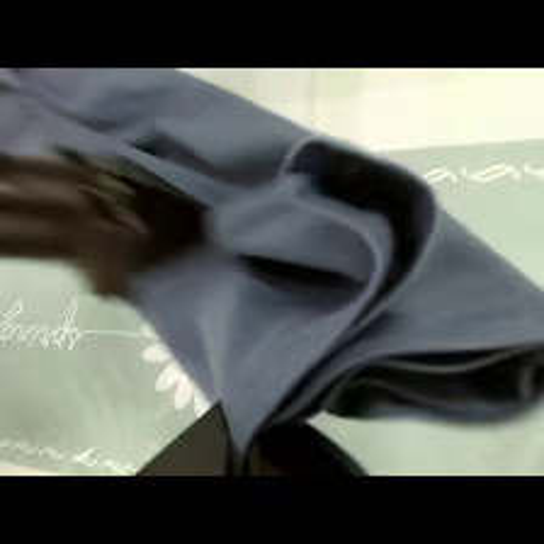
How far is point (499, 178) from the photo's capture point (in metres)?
0.339

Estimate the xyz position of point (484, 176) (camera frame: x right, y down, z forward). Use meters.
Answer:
(0.152, -0.077, 0.342)

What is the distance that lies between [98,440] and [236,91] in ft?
1.022

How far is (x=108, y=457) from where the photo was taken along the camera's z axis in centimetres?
48.3

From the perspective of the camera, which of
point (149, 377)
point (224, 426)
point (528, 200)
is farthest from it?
point (149, 377)

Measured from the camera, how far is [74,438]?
1.635 feet

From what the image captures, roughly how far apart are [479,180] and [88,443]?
37.4 centimetres

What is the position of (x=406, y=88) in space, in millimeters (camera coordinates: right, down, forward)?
(109, -137, 358)

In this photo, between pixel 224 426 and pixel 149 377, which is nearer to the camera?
pixel 224 426

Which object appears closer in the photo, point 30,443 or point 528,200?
point 528,200

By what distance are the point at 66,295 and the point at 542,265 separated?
0.369 m

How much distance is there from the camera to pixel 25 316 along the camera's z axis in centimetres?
51.6

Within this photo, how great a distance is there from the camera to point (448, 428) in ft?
1.188

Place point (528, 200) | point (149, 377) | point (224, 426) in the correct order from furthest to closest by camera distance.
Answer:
1. point (149, 377)
2. point (528, 200)
3. point (224, 426)

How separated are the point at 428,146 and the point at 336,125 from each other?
63mm

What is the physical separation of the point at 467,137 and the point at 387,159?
4.9 cm

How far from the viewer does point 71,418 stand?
0.499 meters

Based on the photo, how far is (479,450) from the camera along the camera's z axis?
1.159 feet

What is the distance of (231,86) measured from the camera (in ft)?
1.346

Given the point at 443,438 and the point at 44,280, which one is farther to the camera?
the point at 44,280

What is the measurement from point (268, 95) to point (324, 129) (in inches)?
1.97

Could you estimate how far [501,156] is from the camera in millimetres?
338

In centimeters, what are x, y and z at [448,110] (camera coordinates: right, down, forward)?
(13.2, -12.0, 34.9)
